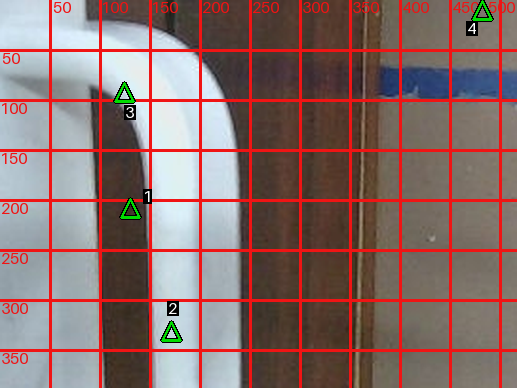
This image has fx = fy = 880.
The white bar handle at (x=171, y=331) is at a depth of 12.0 cm.
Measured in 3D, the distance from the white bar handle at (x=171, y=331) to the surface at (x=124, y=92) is 3.3 cm.
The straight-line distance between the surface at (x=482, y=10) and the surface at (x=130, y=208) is 14.0 cm.
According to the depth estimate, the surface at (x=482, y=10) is 25.0 cm from the camera.
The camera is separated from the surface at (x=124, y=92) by 11.5 cm.
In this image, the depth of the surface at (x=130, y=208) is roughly 15.4 cm.
